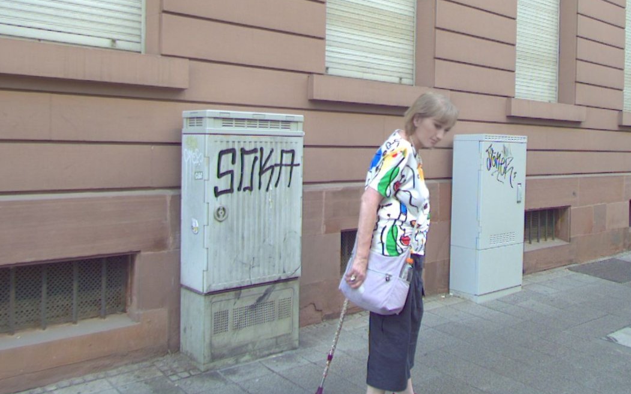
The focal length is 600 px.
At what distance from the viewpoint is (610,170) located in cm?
782

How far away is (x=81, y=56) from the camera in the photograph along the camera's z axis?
3.32 meters

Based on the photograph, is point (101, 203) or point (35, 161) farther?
point (101, 203)

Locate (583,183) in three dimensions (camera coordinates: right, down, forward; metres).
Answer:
(3.25, -0.17, 7.26)

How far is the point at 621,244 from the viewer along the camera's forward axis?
803 centimetres

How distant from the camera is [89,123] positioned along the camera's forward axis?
345 cm

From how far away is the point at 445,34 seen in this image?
18.0 ft

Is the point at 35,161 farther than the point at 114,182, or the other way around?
the point at 114,182

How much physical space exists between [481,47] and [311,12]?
220 cm

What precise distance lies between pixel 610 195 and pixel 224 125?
20.0 feet

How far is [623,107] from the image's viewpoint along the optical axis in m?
7.93

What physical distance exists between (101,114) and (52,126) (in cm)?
28

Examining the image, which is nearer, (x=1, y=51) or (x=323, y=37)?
(x=1, y=51)

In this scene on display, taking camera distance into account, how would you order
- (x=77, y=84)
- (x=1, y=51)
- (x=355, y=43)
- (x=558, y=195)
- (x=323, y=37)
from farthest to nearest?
1. (x=558, y=195)
2. (x=355, y=43)
3. (x=323, y=37)
4. (x=77, y=84)
5. (x=1, y=51)

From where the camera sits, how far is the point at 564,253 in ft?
23.1

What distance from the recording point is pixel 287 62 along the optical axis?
4341 mm

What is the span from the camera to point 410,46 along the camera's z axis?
5.53 m

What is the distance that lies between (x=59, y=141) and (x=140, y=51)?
0.87 m

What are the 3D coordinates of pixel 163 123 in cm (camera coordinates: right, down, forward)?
(-96, -45, 375)

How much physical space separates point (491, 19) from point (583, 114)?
205cm

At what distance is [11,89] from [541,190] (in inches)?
213

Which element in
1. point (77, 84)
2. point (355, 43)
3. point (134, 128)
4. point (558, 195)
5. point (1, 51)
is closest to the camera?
point (1, 51)

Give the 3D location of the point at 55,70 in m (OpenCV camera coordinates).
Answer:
(-1.44, -0.68, 3.26)
